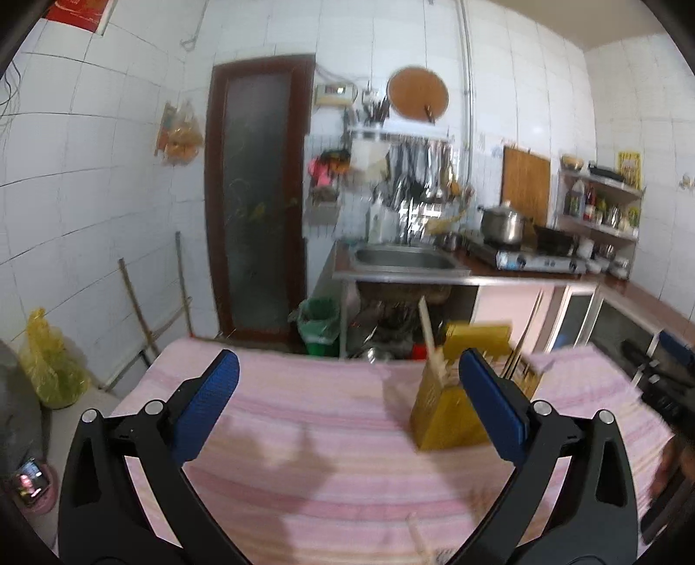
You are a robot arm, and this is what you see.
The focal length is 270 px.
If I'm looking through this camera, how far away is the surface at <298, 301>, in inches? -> 66.4
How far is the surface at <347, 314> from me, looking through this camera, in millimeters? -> 1432
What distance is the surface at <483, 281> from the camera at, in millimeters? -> 1020
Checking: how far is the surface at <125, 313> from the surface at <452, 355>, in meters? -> 1.435
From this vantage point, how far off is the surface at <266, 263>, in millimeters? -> 1622
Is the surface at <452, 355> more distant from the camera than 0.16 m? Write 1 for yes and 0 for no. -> 1
